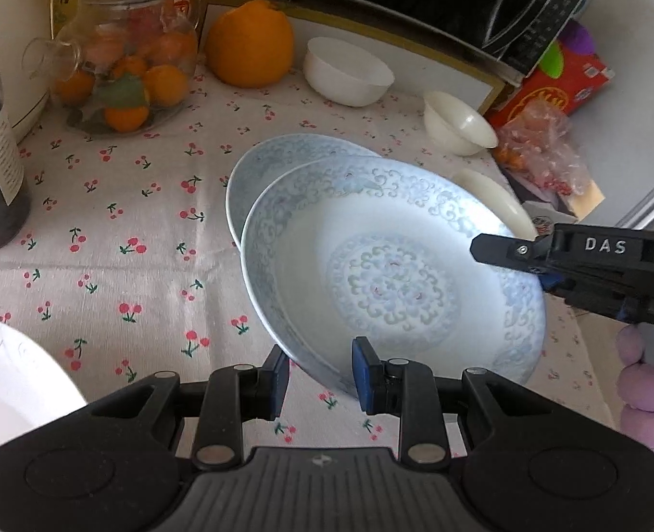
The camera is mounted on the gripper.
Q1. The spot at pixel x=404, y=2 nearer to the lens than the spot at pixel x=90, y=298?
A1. no

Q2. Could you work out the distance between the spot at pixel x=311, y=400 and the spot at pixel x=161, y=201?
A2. 6.5 in

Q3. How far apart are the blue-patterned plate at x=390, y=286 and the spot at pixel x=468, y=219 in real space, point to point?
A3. 3.0 in

